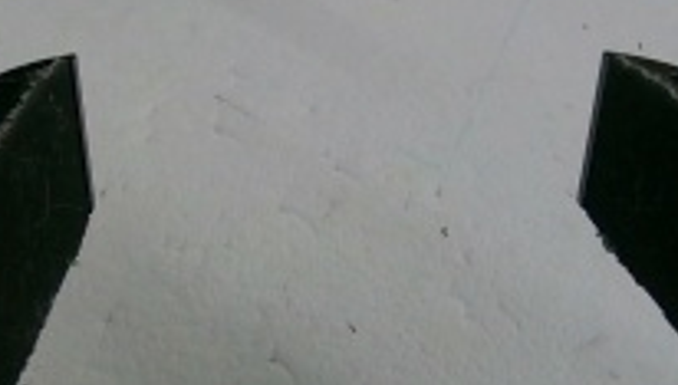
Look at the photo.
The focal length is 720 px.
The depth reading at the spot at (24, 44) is 19 centimetres.
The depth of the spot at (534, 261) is 19 centimetres.
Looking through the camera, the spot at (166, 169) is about 18 centimetres away.
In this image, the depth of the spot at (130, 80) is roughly 19 centimetres.
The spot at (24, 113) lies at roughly 8 centimetres from the camera.
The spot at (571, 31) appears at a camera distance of 24 centimetres.
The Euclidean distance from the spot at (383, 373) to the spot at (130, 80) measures 10 centimetres.
